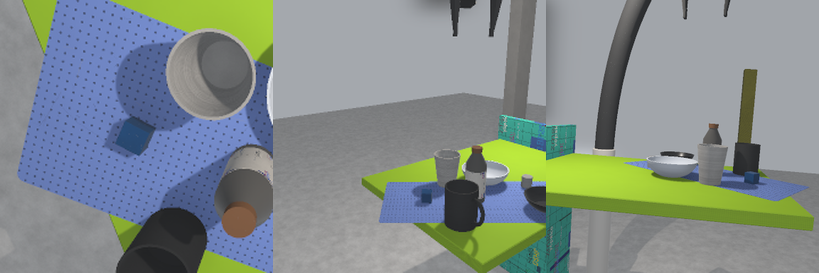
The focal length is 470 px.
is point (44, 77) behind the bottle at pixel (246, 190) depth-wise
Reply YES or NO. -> YES
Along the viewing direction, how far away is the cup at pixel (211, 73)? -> Estimated at 20.9 inches.
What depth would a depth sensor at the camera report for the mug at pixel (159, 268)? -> The camera is 23.3 inches from the mug at pixel (159, 268).
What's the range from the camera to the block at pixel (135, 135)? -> Looks like 21.6 inches.
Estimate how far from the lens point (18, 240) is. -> Maybe 58.9 inches.
